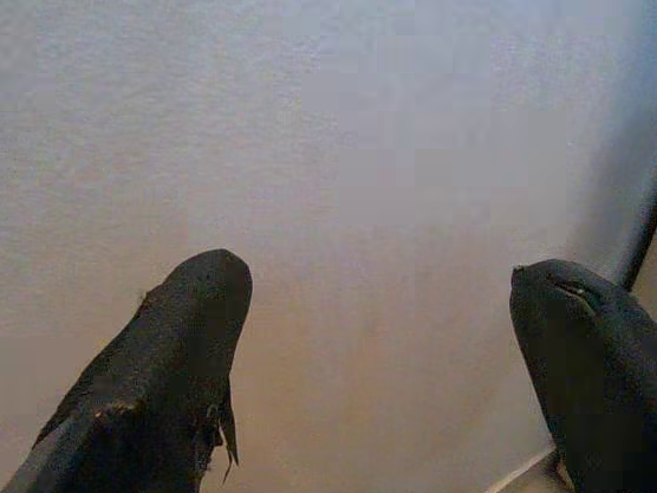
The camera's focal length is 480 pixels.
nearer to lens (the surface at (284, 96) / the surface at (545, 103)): The surface at (284, 96)
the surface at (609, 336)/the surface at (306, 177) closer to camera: The surface at (609, 336)
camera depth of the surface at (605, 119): 32.5 centimetres
